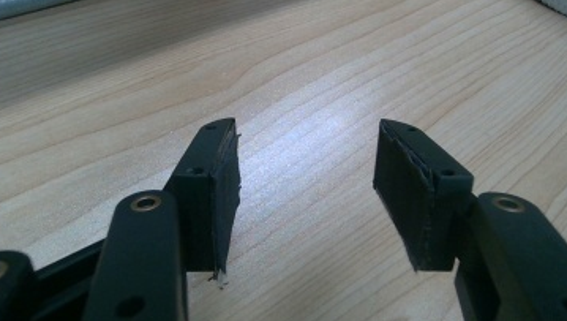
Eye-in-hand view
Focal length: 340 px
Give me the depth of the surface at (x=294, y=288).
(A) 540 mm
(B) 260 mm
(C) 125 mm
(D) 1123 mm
C

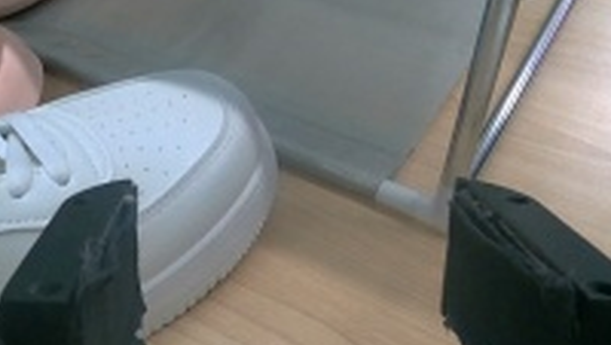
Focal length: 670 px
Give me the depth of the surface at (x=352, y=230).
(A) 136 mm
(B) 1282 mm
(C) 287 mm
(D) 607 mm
C

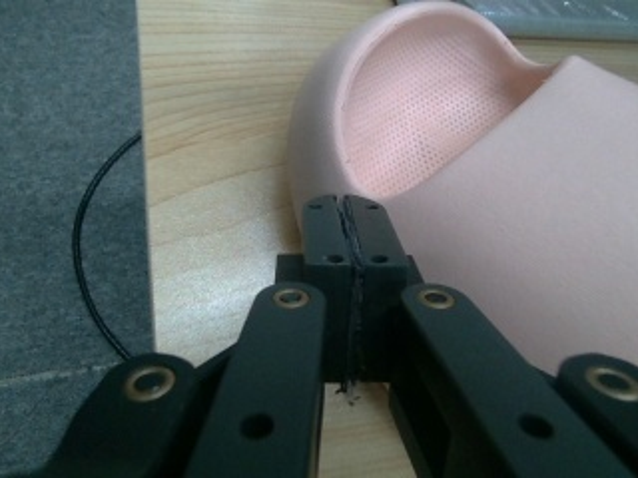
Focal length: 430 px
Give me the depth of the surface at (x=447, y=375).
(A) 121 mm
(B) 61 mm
B

